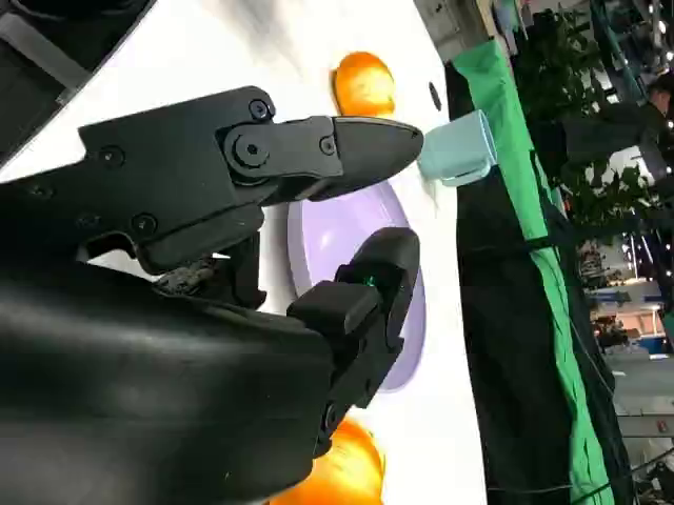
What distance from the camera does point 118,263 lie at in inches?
6.87
